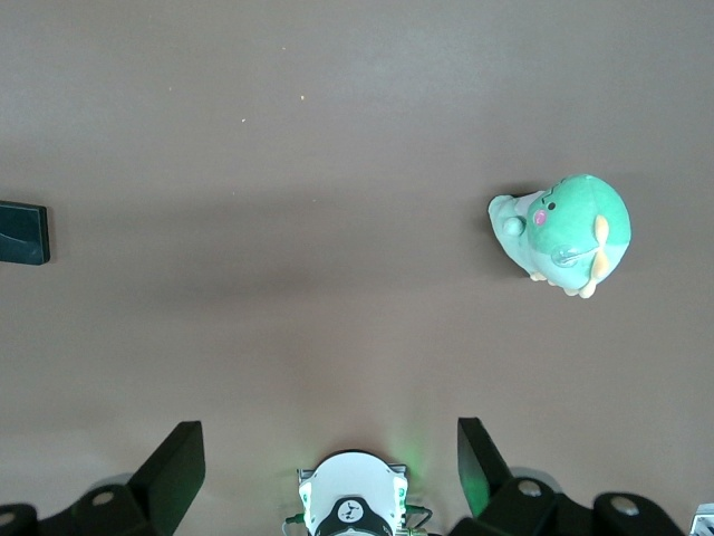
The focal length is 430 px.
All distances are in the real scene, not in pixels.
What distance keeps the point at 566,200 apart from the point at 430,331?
29.4 cm

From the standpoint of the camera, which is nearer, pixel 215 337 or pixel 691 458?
pixel 215 337

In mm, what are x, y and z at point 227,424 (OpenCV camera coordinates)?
(-220, 257, 713)

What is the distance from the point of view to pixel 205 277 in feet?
2.065

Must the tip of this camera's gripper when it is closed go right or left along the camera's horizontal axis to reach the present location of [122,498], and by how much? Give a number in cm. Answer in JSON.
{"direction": "left", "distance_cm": 4.6}

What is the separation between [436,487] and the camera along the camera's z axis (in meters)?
0.761

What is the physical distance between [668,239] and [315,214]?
0.512 m

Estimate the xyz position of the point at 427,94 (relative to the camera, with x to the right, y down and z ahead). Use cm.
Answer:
(8.8, -22.5, 55.3)

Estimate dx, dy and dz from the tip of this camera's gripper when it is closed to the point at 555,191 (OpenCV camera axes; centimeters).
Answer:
(21.9, -14.3, 29.5)

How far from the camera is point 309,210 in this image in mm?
599

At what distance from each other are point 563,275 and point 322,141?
33.8 cm

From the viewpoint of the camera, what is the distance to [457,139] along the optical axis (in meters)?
0.571

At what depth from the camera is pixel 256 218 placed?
60.2 cm

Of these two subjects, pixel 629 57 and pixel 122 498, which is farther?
pixel 629 57

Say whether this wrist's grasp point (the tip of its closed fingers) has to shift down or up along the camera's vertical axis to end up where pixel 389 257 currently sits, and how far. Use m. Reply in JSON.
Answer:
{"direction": "up", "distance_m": 0.077}

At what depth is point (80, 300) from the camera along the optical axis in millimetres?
639

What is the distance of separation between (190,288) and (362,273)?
0.254 meters

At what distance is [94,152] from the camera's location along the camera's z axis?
0.570m

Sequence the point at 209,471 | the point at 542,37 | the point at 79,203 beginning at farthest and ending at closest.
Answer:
the point at 209,471 > the point at 79,203 > the point at 542,37

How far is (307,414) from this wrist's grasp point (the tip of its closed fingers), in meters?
0.578

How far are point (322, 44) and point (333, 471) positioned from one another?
0.640 meters

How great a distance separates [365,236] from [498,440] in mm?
424

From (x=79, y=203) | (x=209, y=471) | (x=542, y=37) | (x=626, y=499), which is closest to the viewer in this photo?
(x=626, y=499)

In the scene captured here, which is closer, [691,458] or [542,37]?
[542,37]

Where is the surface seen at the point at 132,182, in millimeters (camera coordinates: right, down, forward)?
(-309, -119, 583)

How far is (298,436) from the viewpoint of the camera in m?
0.722

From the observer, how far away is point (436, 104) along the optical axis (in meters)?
0.557
